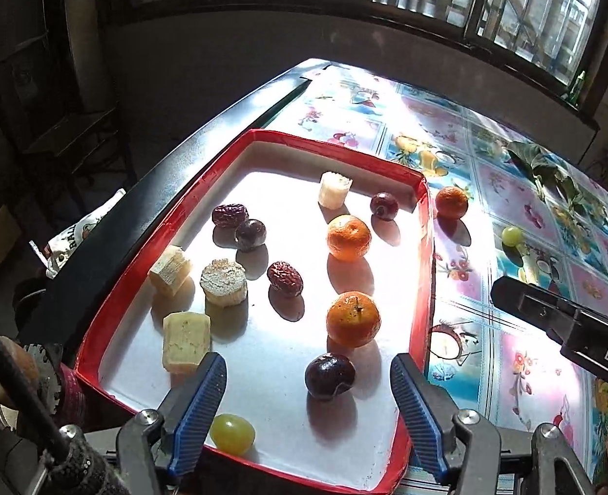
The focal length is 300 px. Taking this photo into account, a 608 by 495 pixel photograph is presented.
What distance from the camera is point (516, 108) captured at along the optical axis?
3.330 feet

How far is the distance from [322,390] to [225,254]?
134 mm

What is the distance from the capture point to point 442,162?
0.39 m

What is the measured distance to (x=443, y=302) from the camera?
0.23 m

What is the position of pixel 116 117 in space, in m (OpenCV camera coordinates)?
(-0.889, -0.645, 1.144)

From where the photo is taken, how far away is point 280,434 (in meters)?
0.15

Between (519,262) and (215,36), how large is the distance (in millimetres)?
1555

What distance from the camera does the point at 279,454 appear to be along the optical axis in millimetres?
146

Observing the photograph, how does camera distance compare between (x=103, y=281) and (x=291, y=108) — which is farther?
(x=291, y=108)

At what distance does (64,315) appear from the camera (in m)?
0.18

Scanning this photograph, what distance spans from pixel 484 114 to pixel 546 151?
0.559 ft

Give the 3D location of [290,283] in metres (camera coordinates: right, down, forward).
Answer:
(-0.009, 0.025, 0.209)

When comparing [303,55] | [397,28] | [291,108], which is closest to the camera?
[291,108]

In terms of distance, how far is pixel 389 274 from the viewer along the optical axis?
24.3 centimetres

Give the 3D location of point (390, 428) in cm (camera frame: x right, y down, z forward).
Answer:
(5.6, 11.4, 16.1)

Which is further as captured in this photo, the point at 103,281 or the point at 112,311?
the point at 103,281

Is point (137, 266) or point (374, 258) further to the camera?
point (374, 258)

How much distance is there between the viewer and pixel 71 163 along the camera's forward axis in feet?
3.24

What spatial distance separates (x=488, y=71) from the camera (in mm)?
956

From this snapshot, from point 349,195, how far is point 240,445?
0.801ft

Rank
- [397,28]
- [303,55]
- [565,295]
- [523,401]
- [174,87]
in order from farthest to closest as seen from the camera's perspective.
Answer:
[174,87] > [303,55] > [397,28] > [565,295] > [523,401]

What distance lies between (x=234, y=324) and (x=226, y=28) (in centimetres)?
150.5

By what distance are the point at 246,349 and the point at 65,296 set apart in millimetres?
169
